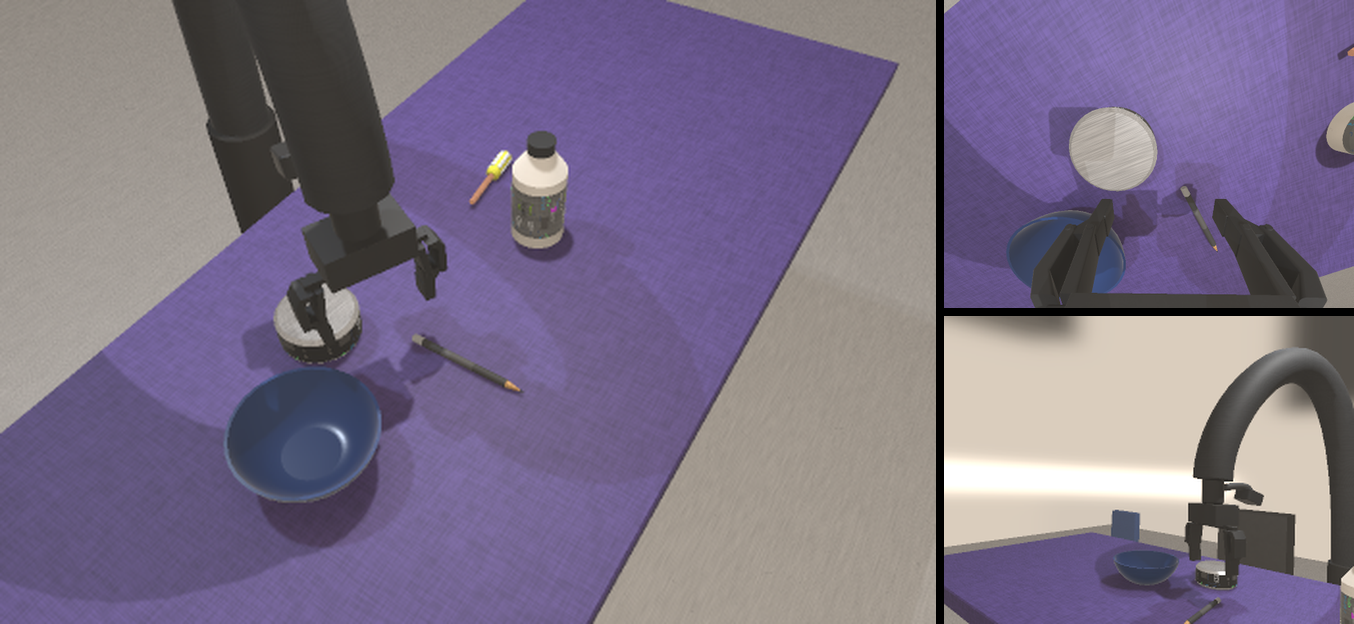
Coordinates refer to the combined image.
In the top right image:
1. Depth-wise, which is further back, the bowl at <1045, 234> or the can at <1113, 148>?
bowl
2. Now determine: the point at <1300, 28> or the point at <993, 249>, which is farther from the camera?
point at <993, 249>
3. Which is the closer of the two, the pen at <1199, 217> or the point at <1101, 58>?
point at <1101, 58>
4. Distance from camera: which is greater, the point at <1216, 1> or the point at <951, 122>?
point at <951, 122>
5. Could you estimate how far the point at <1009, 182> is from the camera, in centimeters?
18.4
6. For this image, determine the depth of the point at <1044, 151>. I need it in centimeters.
17.2
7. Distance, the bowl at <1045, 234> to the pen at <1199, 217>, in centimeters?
20.9
